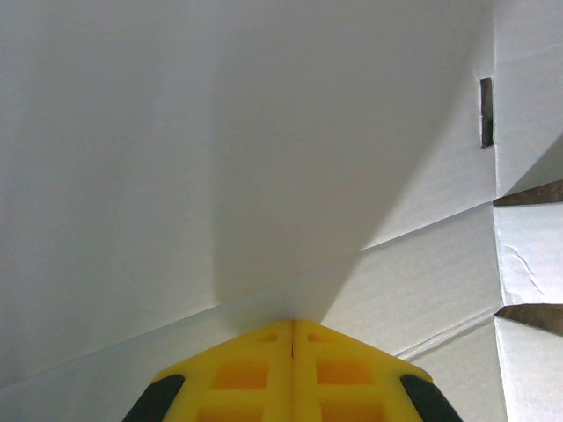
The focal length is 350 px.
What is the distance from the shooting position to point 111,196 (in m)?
0.075

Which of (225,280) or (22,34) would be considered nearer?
(22,34)

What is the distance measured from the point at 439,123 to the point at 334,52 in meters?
0.038

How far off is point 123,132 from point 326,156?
4.8 cm

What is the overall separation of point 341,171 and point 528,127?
68 millimetres

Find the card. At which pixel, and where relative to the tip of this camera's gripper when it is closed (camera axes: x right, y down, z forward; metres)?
(264, 158), offset (-0.007, -0.048, -0.008)

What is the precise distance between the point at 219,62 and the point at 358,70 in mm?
35

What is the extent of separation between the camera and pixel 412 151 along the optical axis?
0.098 m

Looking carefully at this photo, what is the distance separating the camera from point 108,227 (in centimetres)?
7.6

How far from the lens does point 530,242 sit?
108mm

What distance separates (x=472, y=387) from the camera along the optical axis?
0.124 metres

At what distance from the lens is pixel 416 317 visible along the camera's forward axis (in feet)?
0.358

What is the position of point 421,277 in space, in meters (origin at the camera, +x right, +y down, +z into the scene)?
(0.042, 0.021, 0.107)

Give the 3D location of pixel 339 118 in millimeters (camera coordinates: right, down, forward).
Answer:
(14, -24, 89)

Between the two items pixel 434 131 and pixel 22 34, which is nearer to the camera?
pixel 22 34

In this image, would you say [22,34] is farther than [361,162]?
No

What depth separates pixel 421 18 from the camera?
0.091 m

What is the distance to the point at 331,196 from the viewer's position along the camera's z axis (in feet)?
0.303
